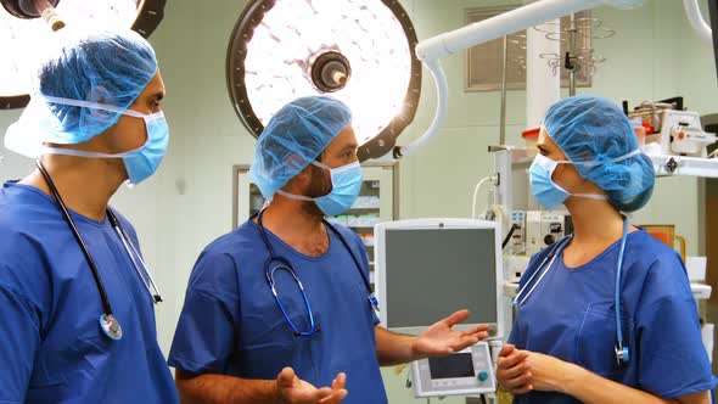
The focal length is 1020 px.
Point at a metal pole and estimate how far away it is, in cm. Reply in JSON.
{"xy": [504, 93], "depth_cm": 342.2}
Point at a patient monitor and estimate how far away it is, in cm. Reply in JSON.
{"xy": [439, 291], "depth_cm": 296.2}
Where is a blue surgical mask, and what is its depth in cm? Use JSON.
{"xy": [138, 156], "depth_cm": 181.0}
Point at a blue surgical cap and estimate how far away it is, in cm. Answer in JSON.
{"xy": [95, 78], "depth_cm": 176.3}
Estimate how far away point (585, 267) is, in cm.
213.7
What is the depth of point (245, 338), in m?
2.053
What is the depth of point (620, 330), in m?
1.990
